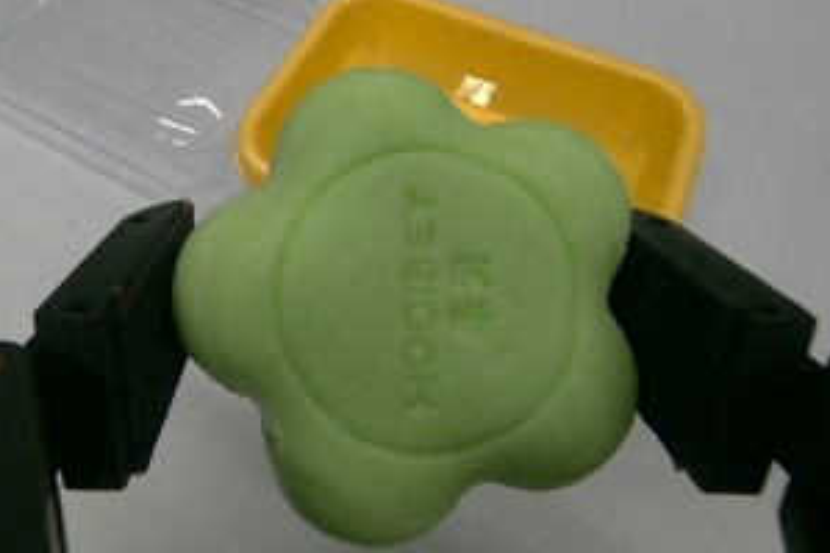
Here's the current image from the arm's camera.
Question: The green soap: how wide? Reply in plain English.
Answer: My estimate is 0.056 m.

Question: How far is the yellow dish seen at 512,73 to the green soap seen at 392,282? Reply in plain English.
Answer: 0.157 m

